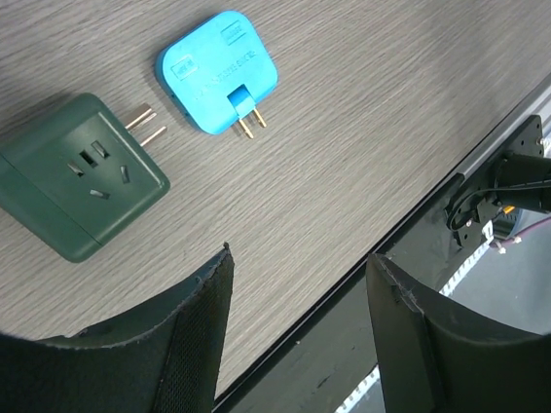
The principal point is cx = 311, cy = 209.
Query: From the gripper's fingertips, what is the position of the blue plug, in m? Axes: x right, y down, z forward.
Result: -0.053, -0.100, 0.077
